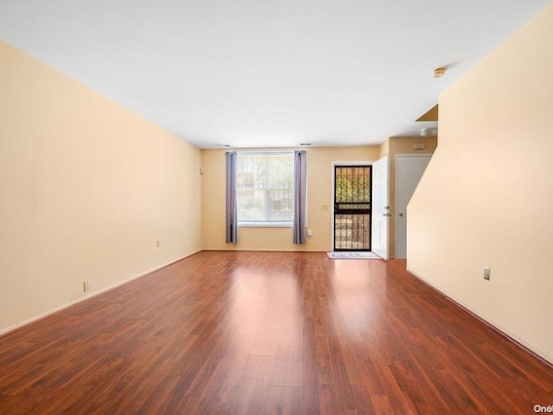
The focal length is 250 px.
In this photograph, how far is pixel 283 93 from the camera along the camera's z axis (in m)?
3.02

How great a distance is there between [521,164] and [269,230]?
464 centimetres

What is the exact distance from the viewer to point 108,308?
2.70 meters

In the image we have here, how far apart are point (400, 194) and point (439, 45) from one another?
10.6 feet

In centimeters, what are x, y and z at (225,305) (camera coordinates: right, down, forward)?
(-55, 106, 273)

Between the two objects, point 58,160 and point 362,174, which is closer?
point 58,160

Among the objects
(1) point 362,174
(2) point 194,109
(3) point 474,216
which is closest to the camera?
(3) point 474,216

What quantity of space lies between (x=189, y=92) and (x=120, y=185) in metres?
1.58

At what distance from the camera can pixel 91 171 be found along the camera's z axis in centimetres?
301

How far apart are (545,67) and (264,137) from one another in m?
4.00

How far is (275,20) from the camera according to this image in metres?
1.86

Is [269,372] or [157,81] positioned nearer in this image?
[269,372]

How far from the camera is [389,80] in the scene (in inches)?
106

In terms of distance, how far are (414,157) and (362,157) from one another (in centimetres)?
111

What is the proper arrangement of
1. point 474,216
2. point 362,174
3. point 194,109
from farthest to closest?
point 362,174 → point 194,109 → point 474,216

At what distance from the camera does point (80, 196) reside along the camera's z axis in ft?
9.42

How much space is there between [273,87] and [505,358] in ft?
10.4

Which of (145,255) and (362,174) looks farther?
(362,174)

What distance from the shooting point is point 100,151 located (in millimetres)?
3159

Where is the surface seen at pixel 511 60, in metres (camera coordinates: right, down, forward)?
(1.92, -1.20, 1.96)

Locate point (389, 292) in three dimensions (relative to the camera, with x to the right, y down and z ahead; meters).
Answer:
(1.41, 1.05, 3.04)

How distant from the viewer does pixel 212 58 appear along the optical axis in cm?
235

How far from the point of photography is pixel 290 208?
5.95m
